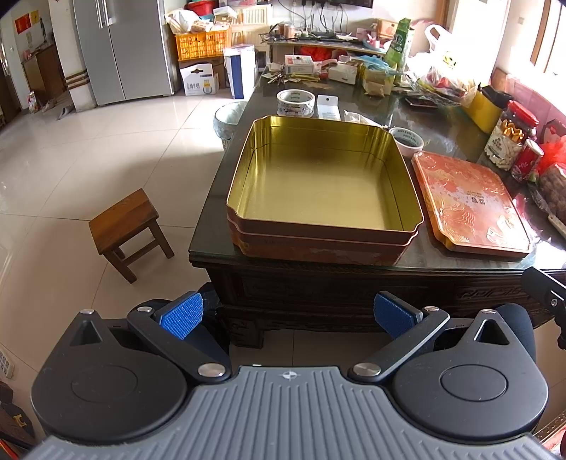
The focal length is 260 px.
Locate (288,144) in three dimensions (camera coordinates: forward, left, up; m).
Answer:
(0.507, 0.003, 0.168)

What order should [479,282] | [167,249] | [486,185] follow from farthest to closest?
[167,249] > [486,185] > [479,282]

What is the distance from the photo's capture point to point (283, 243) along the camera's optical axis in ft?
1.091

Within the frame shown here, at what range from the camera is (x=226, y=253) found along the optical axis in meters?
0.366

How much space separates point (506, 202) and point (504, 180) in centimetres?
13.4

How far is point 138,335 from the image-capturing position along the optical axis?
73 millimetres

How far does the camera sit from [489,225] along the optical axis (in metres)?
0.397

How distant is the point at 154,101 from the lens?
1.852m

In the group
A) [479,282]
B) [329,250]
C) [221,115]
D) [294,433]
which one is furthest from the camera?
[221,115]

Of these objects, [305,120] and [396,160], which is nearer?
[396,160]

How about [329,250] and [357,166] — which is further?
[357,166]

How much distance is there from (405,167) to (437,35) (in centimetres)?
73.7

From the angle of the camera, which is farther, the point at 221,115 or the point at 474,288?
the point at 221,115

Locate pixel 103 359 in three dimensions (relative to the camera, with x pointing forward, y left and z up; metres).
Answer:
(0.053, 0.051, -0.036)

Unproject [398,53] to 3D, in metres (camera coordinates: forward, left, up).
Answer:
(0.692, -0.366, 0.592)

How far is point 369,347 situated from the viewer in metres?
0.767

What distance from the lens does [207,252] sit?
1.199ft

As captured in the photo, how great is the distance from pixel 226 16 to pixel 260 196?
6.644 ft

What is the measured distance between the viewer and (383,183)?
466 millimetres

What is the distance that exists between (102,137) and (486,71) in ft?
10.757

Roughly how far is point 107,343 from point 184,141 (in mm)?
1612

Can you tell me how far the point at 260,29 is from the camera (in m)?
1.804

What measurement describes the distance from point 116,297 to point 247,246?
0.820 m
